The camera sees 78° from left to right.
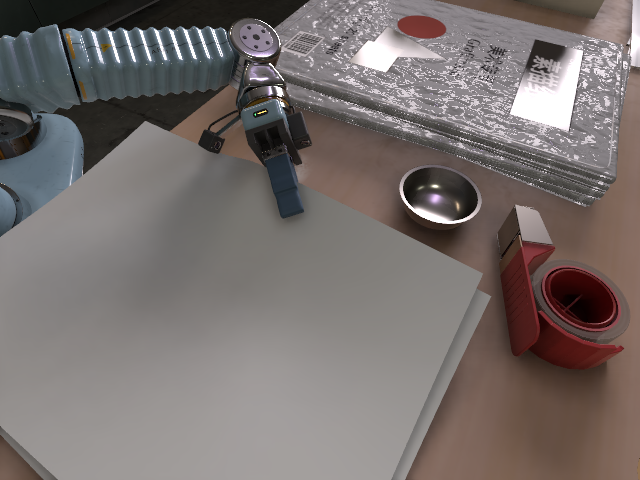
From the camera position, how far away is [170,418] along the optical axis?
0.383 metres

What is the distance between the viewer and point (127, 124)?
1849 millimetres

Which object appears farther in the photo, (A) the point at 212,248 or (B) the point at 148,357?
(A) the point at 212,248

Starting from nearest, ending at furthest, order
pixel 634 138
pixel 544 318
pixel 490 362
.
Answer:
pixel 544 318 < pixel 490 362 < pixel 634 138

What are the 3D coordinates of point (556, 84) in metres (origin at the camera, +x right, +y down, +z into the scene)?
(0.402, -0.264, 0.676)

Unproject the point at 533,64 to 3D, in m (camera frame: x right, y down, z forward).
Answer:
(0.383, -0.315, 0.714)

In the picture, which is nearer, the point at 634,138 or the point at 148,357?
the point at 148,357

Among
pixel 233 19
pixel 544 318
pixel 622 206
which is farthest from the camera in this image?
pixel 233 19

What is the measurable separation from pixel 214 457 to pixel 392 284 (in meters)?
0.246

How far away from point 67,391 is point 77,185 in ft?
0.962

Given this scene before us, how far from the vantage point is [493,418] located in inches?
15.82

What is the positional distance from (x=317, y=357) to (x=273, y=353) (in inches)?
1.86

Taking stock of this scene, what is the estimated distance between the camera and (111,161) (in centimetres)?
58.0

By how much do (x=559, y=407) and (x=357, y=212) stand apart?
0.969 ft

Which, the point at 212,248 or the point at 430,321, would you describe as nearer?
the point at 430,321

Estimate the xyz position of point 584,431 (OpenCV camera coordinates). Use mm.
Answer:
(264, 191, 397)

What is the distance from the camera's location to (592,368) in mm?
437

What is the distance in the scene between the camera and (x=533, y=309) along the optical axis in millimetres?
409

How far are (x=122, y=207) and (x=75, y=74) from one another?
0.571ft

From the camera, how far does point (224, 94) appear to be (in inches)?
28.68

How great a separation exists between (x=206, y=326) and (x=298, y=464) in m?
0.171

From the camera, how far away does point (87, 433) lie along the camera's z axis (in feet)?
1.222

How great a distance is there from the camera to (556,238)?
54.8 cm
